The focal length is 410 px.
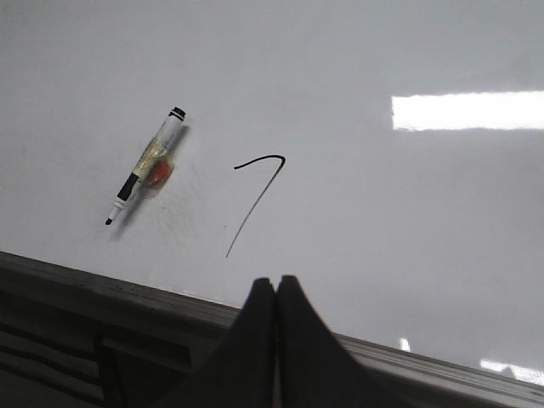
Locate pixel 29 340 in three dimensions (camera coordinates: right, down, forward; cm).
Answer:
(-34.8, 20.5, 59.3)

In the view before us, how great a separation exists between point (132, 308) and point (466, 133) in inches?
13.23

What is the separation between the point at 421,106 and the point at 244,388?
0.334 metres

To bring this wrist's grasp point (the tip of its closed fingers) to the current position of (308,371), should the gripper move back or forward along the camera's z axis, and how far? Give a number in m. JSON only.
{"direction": "back", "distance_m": 0.047}

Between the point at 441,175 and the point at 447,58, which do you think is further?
the point at 447,58

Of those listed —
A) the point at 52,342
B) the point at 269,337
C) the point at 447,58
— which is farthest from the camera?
the point at 52,342

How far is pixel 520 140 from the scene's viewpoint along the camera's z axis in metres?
0.315

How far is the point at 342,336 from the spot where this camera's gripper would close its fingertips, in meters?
0.220

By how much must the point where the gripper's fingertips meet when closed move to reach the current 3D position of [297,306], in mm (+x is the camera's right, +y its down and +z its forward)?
(4, -7, -24)

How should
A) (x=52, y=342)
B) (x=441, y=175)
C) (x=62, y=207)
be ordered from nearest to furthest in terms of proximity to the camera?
1. (x=441, y=175)
2. (x=62, y=207)
3. (x=52, y=342)

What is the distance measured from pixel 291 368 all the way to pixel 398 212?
0.278 metres

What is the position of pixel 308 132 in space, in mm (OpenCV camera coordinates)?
(31, -59, 390)

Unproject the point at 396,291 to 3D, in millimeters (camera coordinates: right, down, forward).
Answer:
(91, 73, 314)

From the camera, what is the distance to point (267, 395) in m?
0.065

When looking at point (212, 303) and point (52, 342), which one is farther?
point (52, 342)

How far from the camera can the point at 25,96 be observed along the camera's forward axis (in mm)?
587

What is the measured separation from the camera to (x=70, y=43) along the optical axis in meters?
0.586

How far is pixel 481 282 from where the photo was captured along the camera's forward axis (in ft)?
0.965

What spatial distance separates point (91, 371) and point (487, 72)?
0.573 m

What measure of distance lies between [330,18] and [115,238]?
0.317 meters

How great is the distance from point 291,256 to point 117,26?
40.7 centimetres

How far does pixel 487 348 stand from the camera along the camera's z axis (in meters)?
0.280

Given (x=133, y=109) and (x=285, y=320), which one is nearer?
(x=285, y=320)

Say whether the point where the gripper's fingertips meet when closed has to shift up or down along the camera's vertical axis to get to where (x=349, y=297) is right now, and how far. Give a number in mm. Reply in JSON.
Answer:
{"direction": "down", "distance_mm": 48}

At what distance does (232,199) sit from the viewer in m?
0.398

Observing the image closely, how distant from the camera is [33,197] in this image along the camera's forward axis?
0.510 metres

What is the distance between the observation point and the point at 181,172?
0.434 m
